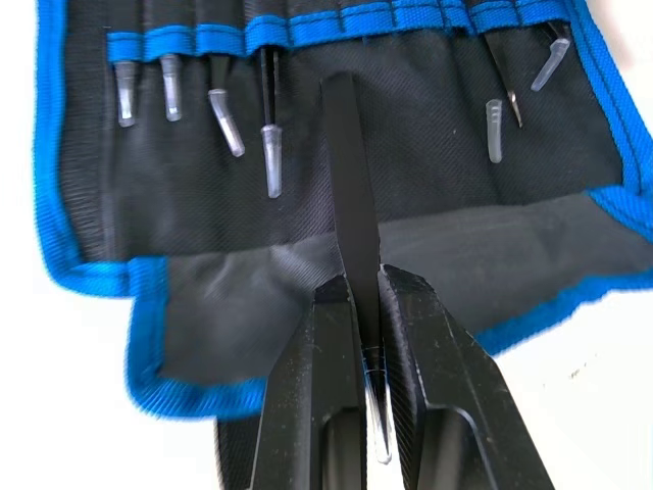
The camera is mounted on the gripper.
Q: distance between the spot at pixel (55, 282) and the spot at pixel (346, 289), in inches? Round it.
The distance is about 3in.
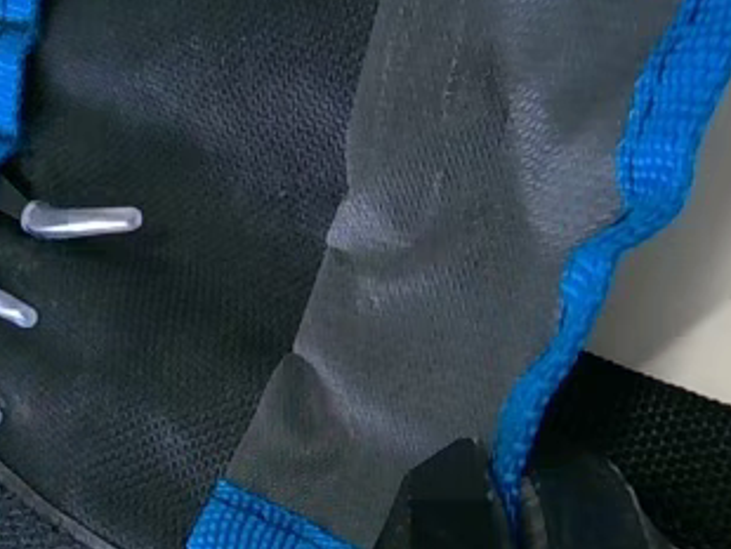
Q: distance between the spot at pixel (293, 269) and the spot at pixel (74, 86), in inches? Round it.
The distance is about 2in.
